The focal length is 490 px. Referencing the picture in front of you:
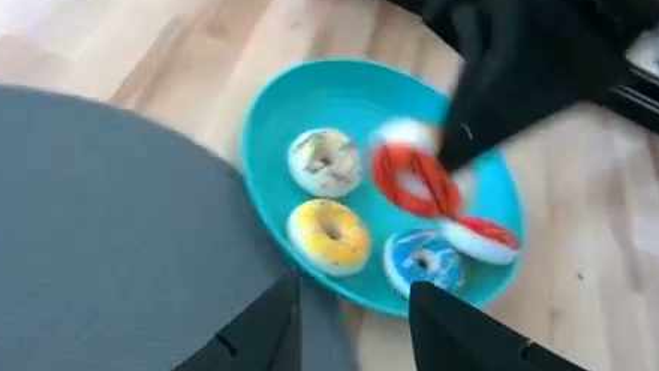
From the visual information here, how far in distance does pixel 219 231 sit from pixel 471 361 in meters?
0.221

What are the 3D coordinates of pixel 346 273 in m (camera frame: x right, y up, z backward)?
(0.009, -0.049, -0.268)

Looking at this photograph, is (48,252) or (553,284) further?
(553,284)

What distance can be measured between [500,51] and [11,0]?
0.309 meters

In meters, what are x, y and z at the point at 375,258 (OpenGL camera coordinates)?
(0.028, -0.045, -0.297)

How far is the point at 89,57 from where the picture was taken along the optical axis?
31.4cm

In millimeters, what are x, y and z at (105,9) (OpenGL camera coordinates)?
(-157, 123, -343)

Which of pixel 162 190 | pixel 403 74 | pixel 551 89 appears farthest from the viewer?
pixel 403 74

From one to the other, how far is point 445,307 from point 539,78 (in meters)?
0.140

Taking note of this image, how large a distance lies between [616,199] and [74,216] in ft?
1.411

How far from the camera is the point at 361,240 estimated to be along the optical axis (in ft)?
0.922

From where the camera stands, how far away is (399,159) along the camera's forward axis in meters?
0.213

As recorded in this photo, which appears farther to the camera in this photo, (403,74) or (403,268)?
(403,74)

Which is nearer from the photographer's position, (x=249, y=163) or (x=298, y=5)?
(x=249, y=163)

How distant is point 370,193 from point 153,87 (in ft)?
0.523

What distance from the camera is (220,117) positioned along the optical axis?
325 millimetres

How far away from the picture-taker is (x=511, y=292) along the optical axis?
32.9cm

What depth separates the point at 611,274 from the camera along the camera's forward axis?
1.232ft

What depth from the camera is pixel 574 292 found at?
1.150 feet

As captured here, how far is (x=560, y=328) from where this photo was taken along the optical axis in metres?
0.327

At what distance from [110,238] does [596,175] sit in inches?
16.04

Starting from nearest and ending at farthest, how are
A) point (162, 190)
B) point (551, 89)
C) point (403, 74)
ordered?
point (551, 89) → point (162, 190) → point (403, 74)

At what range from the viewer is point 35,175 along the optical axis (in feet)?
0.841
